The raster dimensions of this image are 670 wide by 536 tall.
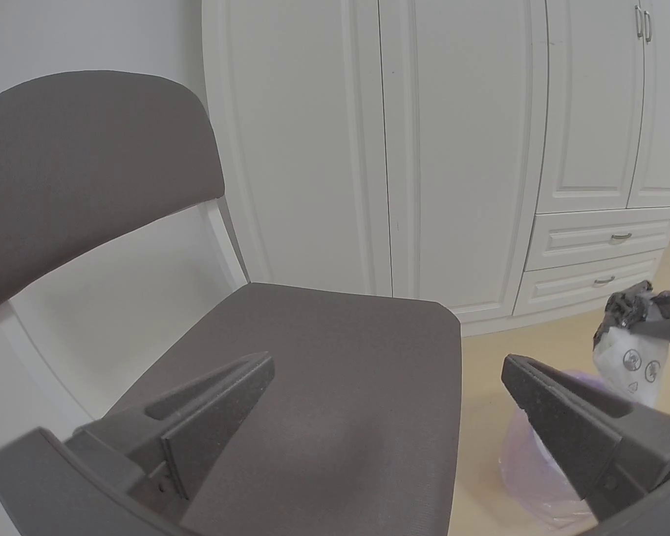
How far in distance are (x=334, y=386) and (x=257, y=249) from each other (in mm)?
492

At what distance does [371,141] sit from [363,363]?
438mm

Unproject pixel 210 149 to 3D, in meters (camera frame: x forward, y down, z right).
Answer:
(0.363, -0.179, -0.204)

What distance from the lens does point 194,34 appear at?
0.569 m

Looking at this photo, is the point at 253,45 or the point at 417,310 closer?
the point at 417,310

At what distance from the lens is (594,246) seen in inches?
21.14

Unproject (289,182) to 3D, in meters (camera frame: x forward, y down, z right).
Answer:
(0.566, -0.193, -0.109)

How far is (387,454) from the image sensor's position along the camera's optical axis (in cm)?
18.4

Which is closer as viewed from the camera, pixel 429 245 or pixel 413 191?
pixel 413 191

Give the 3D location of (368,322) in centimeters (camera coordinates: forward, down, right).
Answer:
(32.8, 7.2, 4.2)

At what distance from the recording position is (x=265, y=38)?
0.403 metres

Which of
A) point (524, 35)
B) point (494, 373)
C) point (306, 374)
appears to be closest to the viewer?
point (306, 374)

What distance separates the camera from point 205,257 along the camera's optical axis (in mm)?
828

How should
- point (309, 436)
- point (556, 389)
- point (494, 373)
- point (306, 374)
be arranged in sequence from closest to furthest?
1. point (556, 389)
2. point (309, 436)
3. point (306, 374)
4. point (494, 373)

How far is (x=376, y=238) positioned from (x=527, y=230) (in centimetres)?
42.0

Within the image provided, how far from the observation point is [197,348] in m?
0.330

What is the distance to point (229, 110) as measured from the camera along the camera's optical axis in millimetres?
491

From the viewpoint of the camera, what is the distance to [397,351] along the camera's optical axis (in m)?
0.279

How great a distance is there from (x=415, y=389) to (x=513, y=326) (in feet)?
2.483

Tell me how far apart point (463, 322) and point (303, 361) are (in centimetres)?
64.3

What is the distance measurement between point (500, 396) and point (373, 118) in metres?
0.788

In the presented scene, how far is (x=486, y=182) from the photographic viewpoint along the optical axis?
505 mm

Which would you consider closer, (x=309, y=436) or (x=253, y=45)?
(x=309, y=436)
